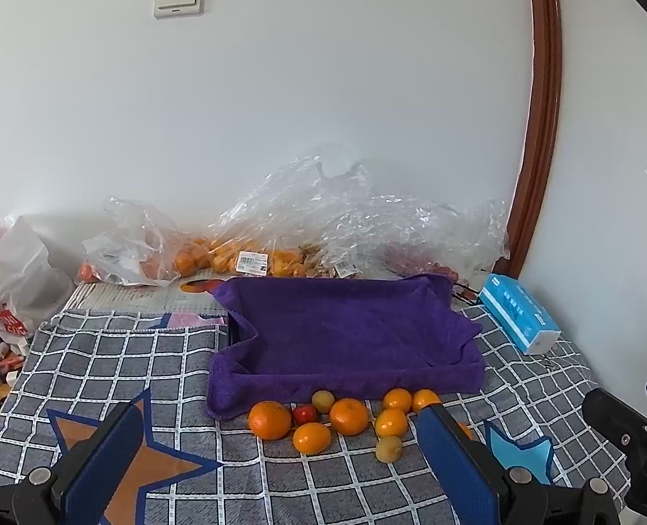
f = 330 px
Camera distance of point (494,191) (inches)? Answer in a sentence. It's 27.9 inches away.
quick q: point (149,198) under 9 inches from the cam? No.
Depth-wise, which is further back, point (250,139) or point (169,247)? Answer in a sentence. Point (250,139) is further away.
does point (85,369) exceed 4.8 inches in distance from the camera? Yes.
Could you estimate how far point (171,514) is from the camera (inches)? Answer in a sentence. I'd estimate 7.3 inches.
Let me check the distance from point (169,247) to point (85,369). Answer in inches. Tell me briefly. Around 8.7 inches.
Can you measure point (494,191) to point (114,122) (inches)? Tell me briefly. Estimated: 32.5 inches.
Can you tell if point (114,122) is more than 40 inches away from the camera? No.
